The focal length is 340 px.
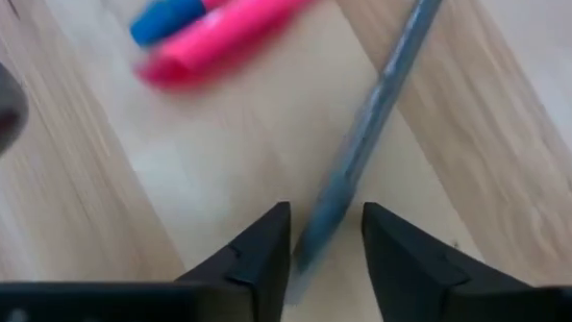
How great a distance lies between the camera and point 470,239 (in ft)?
0.334

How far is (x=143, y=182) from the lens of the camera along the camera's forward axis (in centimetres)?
9.8

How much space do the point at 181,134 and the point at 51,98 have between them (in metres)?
0.038

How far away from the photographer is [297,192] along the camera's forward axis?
99 millimetres

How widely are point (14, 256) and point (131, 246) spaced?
0.032 meters

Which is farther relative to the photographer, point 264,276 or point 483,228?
point 483,228

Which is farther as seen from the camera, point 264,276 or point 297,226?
point 297,226

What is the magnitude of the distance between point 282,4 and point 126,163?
0.211 ft

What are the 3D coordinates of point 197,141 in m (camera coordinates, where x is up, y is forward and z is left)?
(0.006, 0.098, 0.025)

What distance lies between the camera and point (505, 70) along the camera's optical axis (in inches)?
4.04

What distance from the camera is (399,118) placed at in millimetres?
101

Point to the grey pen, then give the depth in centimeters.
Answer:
(374,127), 10.1 centimeters

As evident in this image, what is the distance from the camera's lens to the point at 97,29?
3.82 inches

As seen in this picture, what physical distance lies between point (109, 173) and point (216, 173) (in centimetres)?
3.0

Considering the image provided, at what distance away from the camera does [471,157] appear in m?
0.102

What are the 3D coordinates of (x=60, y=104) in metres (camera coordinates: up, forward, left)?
(0.016, 0.097, 0.064)

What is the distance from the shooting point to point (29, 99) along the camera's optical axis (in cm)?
9.6
